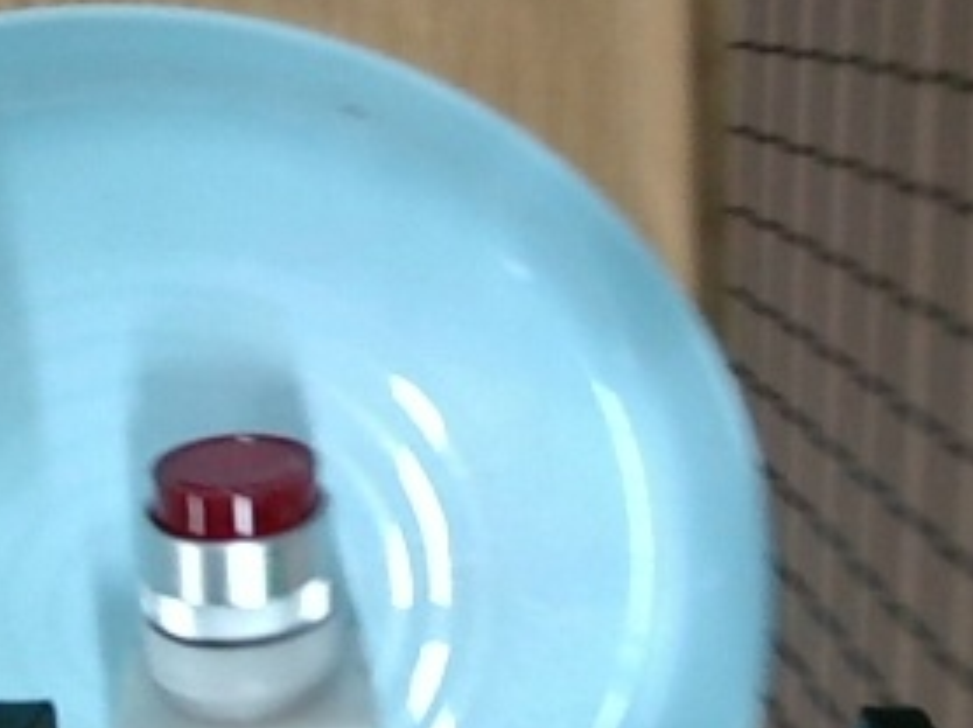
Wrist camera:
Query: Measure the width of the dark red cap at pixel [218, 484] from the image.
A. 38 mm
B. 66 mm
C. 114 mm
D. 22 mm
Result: D
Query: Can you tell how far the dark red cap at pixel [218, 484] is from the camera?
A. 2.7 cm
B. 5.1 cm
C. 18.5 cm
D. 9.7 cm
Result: C
